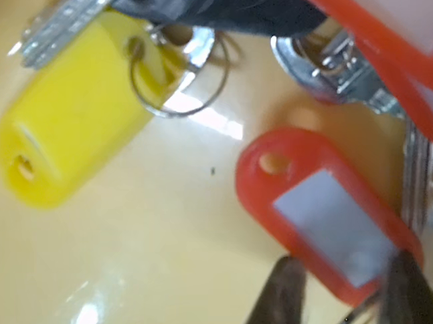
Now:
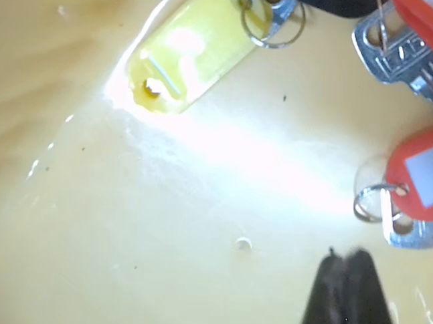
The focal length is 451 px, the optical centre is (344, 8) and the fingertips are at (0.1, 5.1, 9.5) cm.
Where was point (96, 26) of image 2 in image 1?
out of view
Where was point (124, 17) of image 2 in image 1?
out of view
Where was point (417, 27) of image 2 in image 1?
[380, 68]
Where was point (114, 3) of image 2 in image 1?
out of view
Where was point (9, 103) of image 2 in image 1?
out of view
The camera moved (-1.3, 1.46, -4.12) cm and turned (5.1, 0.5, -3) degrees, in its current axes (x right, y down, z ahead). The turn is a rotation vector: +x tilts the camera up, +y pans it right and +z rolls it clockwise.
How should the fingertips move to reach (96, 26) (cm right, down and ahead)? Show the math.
Match in image 1: out of view, so can't triangulate
Depth: about 12.2 cm
Right of the camera = (x - centre x) * depth / focal length = (96 - 344) * 12.2 / 451 = -6.7 cm
Down from the camera = (y - centre y) * depth / focal length = (26 - 8) * 12.2 / 451 = 0.5 cm
Offset = (right, down, depth) - fingertips = (-6.7, 0.5, 12.2) - (0.1, 5.1, 9.5) = (-6.8, -4.6, 2.7) cm
Between the fingers? no
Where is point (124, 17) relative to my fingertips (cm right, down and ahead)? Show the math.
Match in image 1: out of view, so can't triangulate
Depth: about 12.7 cm
Right of the camera = (x - centre x) * depth / focal length = (124 - 344) * 12.7 / 451 = -6.2 cm
Down from the camera = (y - centre y) * depth / focal length = (17 - 8) * 12.7 / 451 = 0.3 cm
Offset = (right, down, depth) - fingertips = (-6.2, 0.3, 12.7) - (0.1, 5.1, 9.5) = (-6.3, -4.8, 3.2) cm
Between the fingers? no
